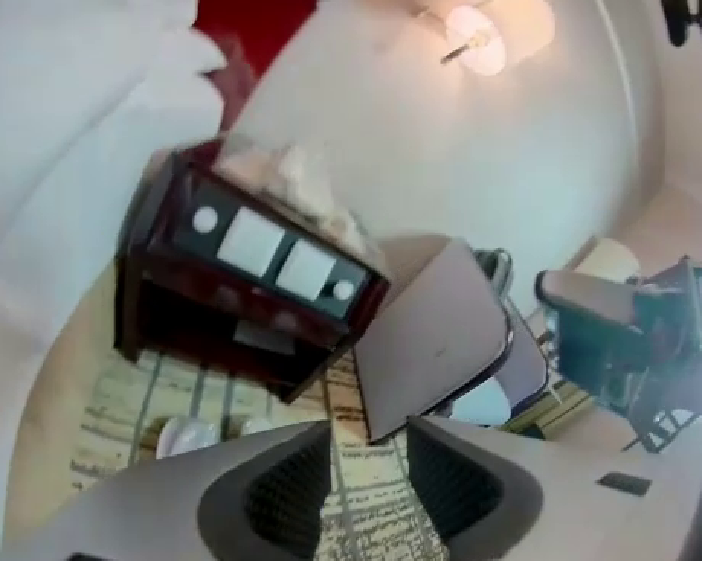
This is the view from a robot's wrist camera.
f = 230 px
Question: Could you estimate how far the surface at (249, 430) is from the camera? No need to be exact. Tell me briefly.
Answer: The surface at (249, 430) sits 526 millimetres from the camera.

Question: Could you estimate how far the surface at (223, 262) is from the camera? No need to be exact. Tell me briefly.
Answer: The surface at (223, 262) sits 391 millimetres from the camera.

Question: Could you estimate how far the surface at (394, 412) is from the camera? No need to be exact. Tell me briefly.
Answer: The surface at (394, 412) sits 721 millimetres from the camera.

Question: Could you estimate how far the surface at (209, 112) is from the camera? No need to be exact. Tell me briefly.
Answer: The surface at (209, 112) sits 465 millimetres from the camera.

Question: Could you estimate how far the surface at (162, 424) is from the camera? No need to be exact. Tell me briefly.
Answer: The surface at (162, 424) sits 407 millimetres from the camera.

